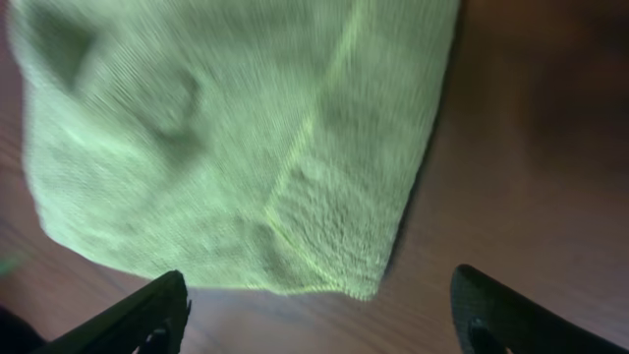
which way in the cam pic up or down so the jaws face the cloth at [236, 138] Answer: Up.
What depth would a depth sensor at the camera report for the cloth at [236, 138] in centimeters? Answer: 15.9 centimetres.
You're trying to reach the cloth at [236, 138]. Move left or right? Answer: Left.
